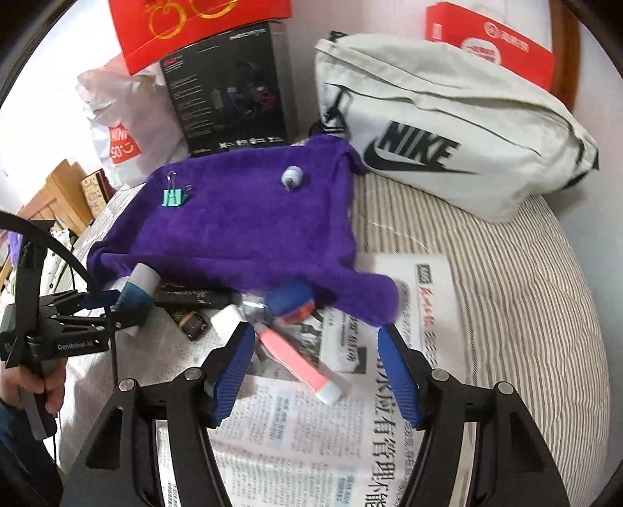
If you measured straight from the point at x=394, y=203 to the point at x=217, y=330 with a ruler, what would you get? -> approx. 23.5 centimeters
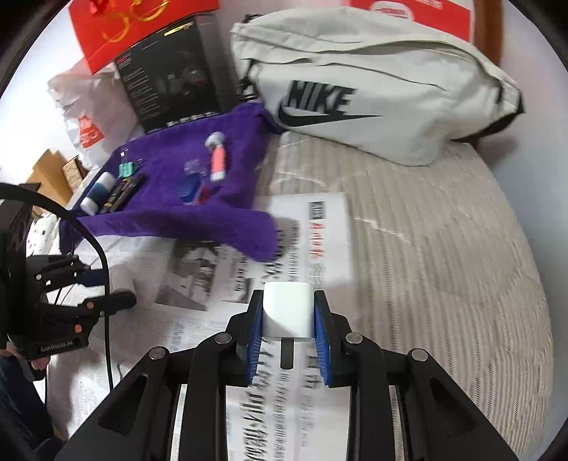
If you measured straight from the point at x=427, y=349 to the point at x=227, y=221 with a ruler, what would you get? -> approx. 18.7 centimeters
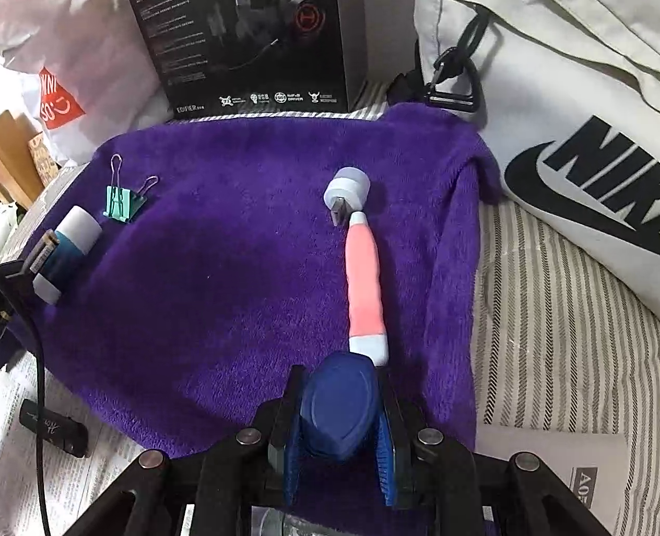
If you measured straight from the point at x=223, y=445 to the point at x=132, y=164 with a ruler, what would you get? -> approx. 28.4 centimeters
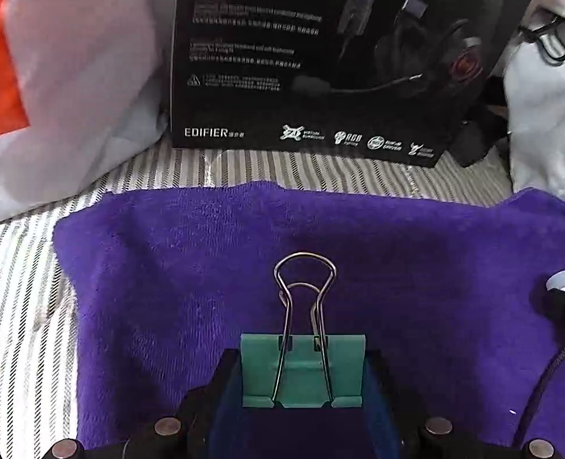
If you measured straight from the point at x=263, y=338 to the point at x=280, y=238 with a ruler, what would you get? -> approx. 6.8 centimeters
